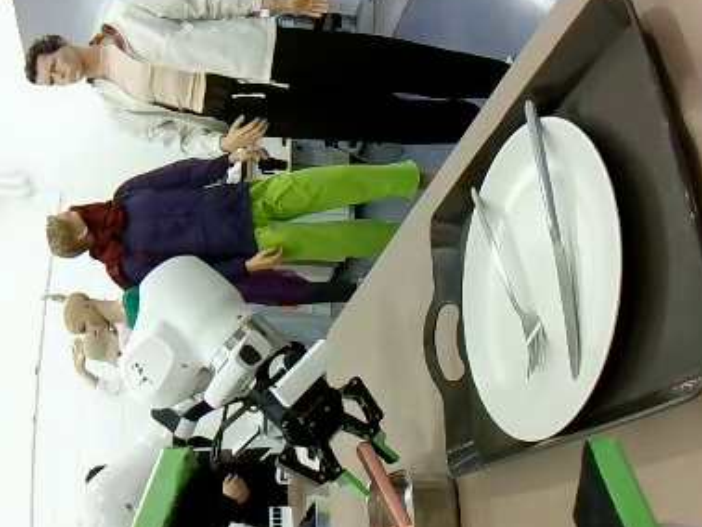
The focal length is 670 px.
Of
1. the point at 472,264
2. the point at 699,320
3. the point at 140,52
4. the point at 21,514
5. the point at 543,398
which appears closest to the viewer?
the point at 699,320

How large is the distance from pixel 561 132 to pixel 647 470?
0.257 meters

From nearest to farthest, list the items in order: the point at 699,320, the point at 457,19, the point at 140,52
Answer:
the point at 699,320, the point at 140,52, the point at 457,19

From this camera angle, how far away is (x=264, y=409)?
68.3cm

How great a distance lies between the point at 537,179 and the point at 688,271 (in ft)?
0.614

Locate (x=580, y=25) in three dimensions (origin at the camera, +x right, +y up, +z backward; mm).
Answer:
(165, 176, -453)

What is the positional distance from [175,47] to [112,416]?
3102 millimetres

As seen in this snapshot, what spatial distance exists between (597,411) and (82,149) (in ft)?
17.029

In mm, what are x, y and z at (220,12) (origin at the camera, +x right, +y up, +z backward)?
(-465, 874, -2214)

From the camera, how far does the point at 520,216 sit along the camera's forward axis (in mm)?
565

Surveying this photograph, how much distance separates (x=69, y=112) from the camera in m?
5.027

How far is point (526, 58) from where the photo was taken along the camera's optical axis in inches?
23.22

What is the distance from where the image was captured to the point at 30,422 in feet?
14.038

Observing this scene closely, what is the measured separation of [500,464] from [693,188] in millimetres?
346

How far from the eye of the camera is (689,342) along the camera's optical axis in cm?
36.2

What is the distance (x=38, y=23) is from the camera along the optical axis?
4.466m

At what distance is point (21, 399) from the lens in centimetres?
430.5

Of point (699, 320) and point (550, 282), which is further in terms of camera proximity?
point (550, 282)

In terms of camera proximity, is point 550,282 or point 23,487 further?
point 23,487

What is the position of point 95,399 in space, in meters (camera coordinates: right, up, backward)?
(-1.800, -0.939, -4.438)

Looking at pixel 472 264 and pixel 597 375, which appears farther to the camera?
pixel 472 264

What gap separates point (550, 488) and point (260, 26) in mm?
1976

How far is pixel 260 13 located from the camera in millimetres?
2268
